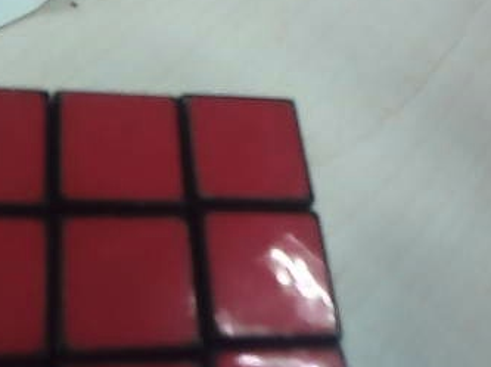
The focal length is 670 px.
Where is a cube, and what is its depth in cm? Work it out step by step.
Pixel: (117, 301)
Opposite edges: (62, 283), (193, 283)
Apparent size = 193 - 62 = 131 px
True size ≈ 1.7 cm
Distance = focal length * true size / apparent size = 670 * 1.7 / 131 = 8.7 cm
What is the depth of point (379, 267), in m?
0.159
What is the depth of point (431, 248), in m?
0.164
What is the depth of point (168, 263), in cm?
8.7
